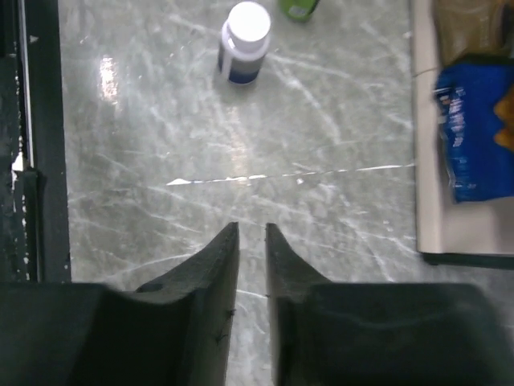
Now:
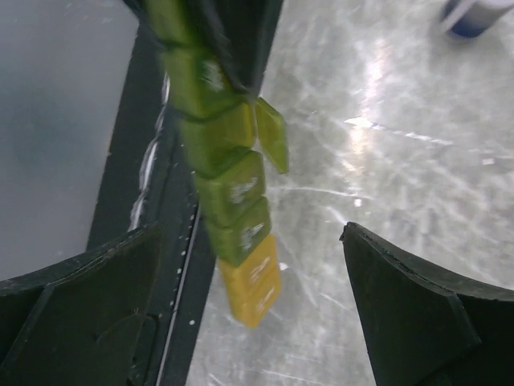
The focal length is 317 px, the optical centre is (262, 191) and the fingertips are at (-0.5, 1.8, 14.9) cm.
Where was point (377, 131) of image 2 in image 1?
[198, 185]
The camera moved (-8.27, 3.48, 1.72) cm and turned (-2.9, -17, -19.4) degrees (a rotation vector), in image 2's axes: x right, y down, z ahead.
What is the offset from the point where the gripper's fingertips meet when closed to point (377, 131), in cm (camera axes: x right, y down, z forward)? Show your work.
In image 1: (198, 185)
Lens distortion: small
Corrected for the turn = (198, 185) rotated by (2.9, 17, 19.4) degrees = (299, 164)
Disparity in x = 299 - 377 = -78 px
Pixels from centre = 299 - 262 = 37 px
Depth = (focal length * move right - pixels from centre * move ahead) / disparity = (317 * (-8.27) - 37 * 1.72) / (-78) = (-2621.59 - 63.64) / (-78) = -2685.23 / (-78) = 34.4 cm
Right of the camera = (x - centre x) * depth / focal length = (377 - 262) * 34.4 / 317 = 12.5 cm
Down from the camera = (y - centre y) * depth / focal length = (131 - 191) * 34.4 / 317 = -6.5 cm
From the fingertips = (right, down, depth) - fingertips = (12.5, -6.5, 34.4) - (-0.5, 1.8, 14.9) = (13.0, -8.3, 19.5) cm
If I closed now, would that point be between the fingertips? no
